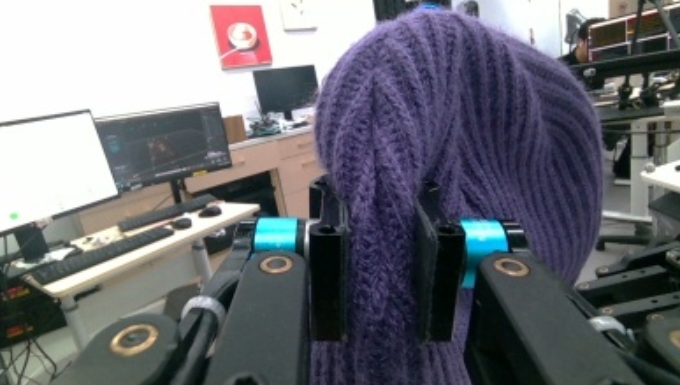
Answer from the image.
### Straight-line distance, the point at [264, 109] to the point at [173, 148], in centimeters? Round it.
146 cm

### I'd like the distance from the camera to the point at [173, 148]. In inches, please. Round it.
67 in

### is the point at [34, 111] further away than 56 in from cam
yes

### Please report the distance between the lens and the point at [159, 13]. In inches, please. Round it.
106 in

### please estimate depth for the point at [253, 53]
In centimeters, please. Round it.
318 cm

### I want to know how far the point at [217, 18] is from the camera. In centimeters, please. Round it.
296 cm

